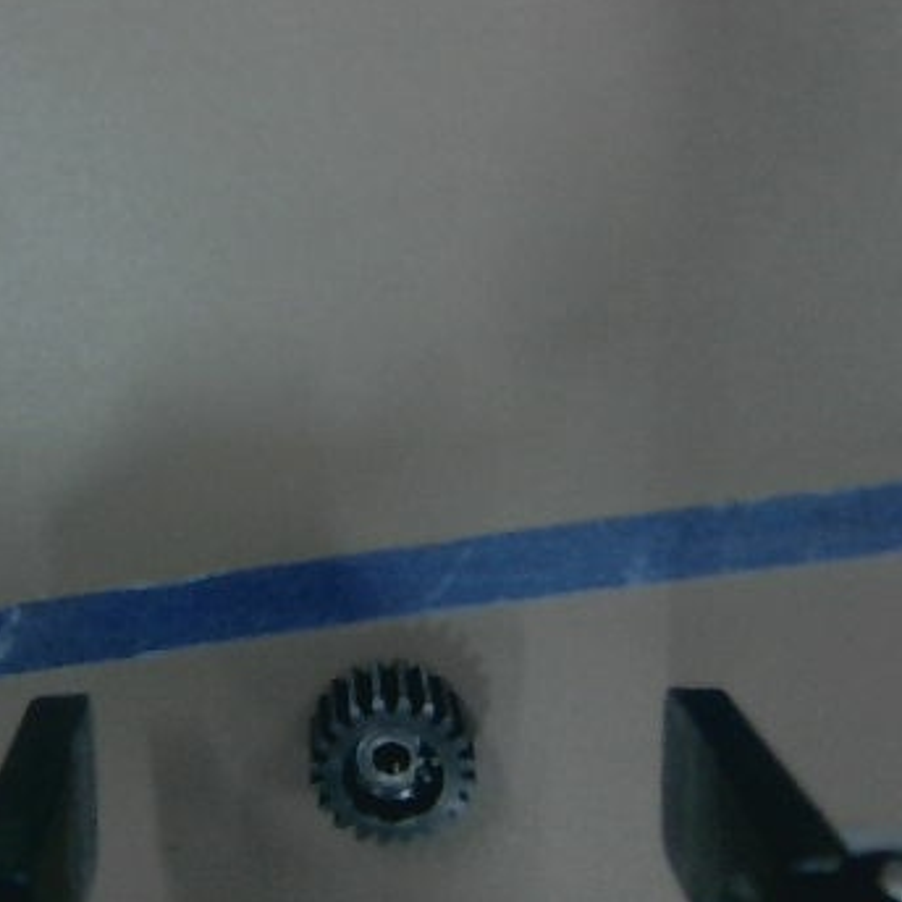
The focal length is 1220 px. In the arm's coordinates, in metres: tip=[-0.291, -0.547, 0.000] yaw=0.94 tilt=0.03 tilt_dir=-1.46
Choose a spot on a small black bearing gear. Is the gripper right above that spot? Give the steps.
Small black bearing gear: pixel (392, 772)
Where the gripper would land: (373, 731)
Gap right in the image ~ 0.003 m
Gap up in the image ~ -0.007 m
Image right, in the arm's axes = (cos(yaw), sin(yaw)) = (cos(0.94), sin(0.94)) = (0.590, 0.808)
Image up, in the arm's axes = (-sin(yaw), cos(yaw)) = (-0.808, 0.590)
Move = gap right * image right + gap up * image up = 0.003 * (0.590, 0.808) + (-0.007) * (-0.808, 0.590) = (0.007, -0.002) m
Goal = tip + move = (-0.291, -0.547) + (0.007, -0.002) = (-0.284, -0.549) m
Length of the move = sqrt(0.007**2 + (-0.002)**2) = 0.007 m
Lined up (within 0.02 m)? 0.007 < 0.02, so yes
